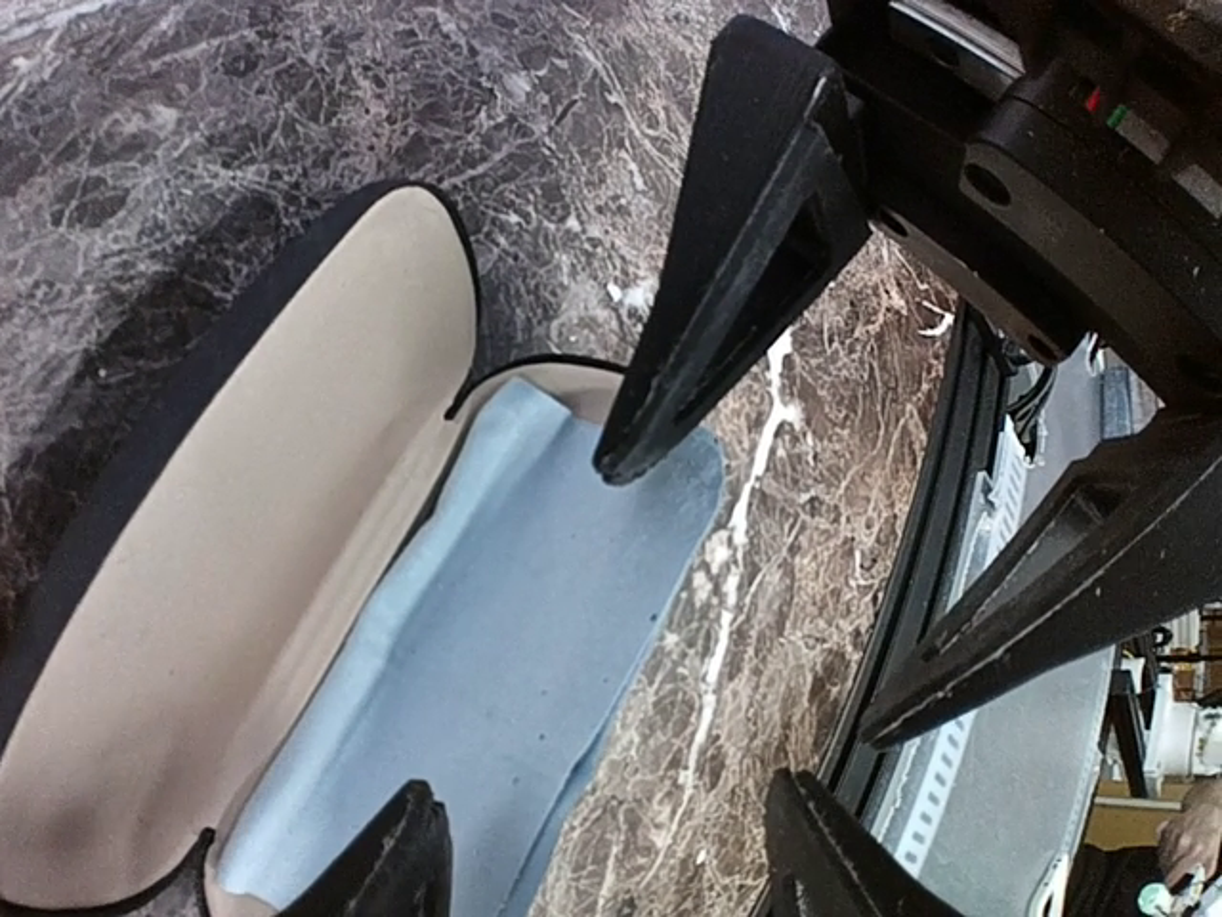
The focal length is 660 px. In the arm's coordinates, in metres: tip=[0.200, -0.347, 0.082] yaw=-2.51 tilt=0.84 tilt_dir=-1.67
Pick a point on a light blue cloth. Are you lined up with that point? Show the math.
Light blue cloth: pixel (482, 673)
Where the gripper would land if it went straight down: (567, 789)
Gap right in the image ≈ -0.003 m
Gap up in the image ≈ 0.018 m
Image right, in the arm's axes = (cos(yaw), sin(yaw)) = (cos(-2.51), sin(-2.51)) = (-0.807, -0.590)
Image up, in the arm's axes = (-sin(yaw), cos(yaw)) = (0.590, -0.807)
Move = gap right × image right + gap up × image up = -0.003 × (-0.807, -0.590) + 0.018 × (0.590, -0.807) = (0.013, -0.013) m
Goal = tip + move = (0.200, -0.347) + (0.013, -0.013) = (0.213, -0.360) m
Distance to move = √(0.013² + (-0.013)²) = 0.018 m
Lined up (within 0.02 m)? 0.018 < 0.02, so yes
